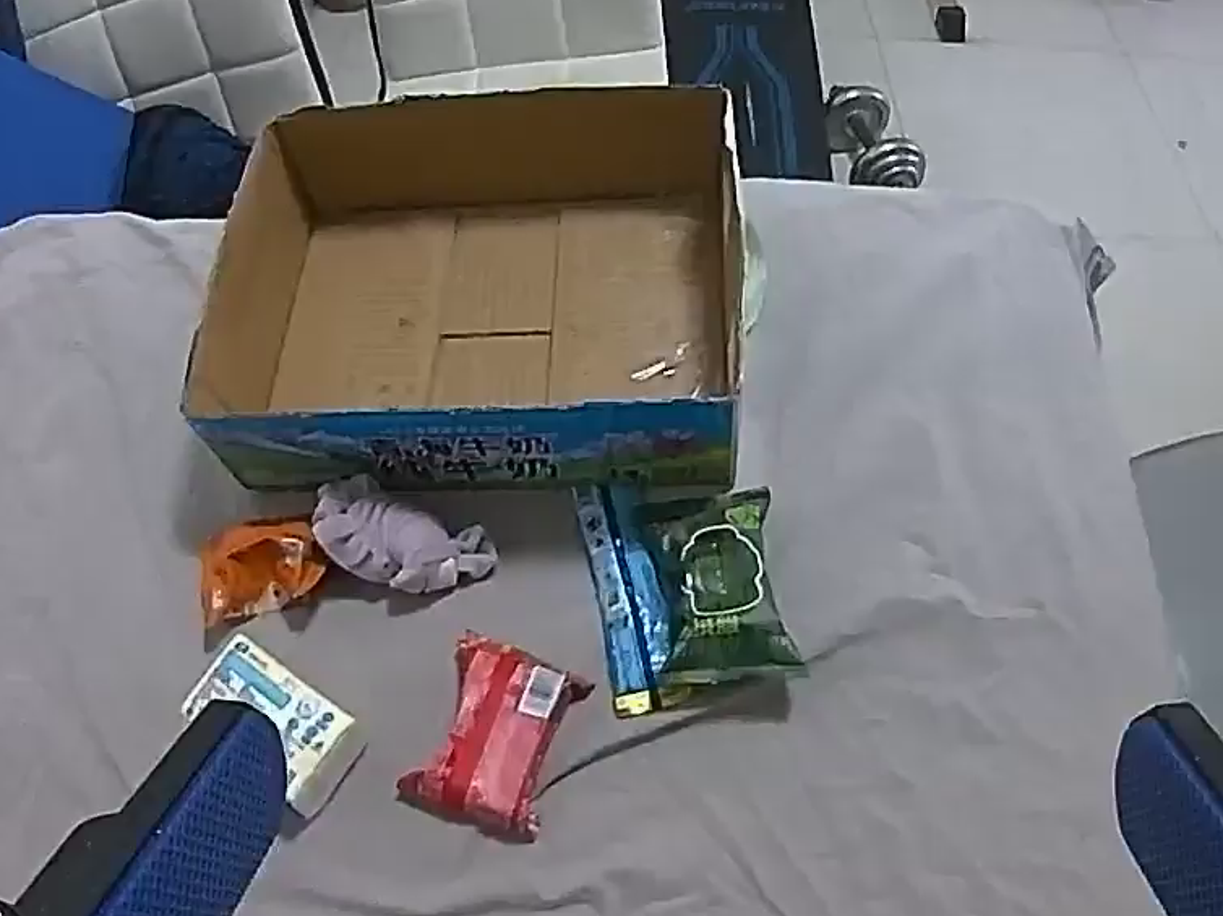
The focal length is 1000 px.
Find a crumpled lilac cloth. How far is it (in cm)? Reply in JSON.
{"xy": [394, 540], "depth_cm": 57.3}
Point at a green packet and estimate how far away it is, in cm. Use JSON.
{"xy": [724, 584], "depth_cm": 55.8}
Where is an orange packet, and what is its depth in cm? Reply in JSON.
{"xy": [255, 566], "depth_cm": 57.8}
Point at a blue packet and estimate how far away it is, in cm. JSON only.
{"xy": [618, 597], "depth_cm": 58.8}
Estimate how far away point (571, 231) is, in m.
0.73
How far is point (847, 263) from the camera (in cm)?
71.8
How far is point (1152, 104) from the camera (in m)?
1.92
